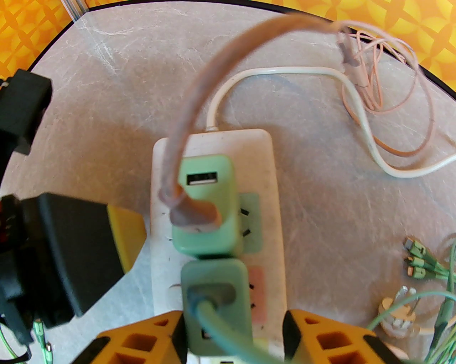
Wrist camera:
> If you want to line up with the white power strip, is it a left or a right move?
Right.
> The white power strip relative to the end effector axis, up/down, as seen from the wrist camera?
Up 4.2 centimeters.
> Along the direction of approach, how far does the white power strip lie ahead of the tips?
About 8.5 centimeters.
